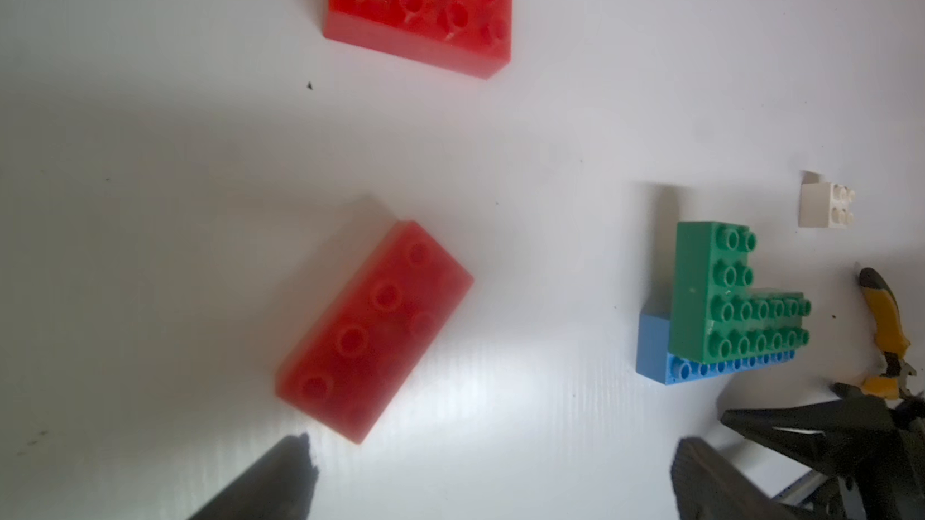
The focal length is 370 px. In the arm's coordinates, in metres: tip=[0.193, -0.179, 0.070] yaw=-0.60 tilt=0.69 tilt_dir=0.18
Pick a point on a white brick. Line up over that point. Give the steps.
White brick: pixel (826, 206)
Spot straight below the gripper: (416, 379)
Error right in the image ≈ 0.303 m
Error up in the image ≈ 0.074 m
Image right, in the arm's axes = (cos(yaw), sin(yaw)) = (cos(-0.60), sin(-0.60)) = (0.825, -0.565)
Image up, in the arm's axes = (-sin(yaw), cos(yaw)) = (0.565, 0.825)
Move = error right * image right + error up * image up = 0.303 * (0.825, -0.565) + 0.074 * (0.565, 0.825) = (0.292, -0.110) m
New position = tip + move = (0.193, -0.179) + (0.292, -0.110) = (0.485, -0.289) m
Length of the move = sqrt(0.292^2 + (-0.110)^2) = 0.312 m
Already lined up (within 0.02 m)? 0.312 >= 0.02, so no
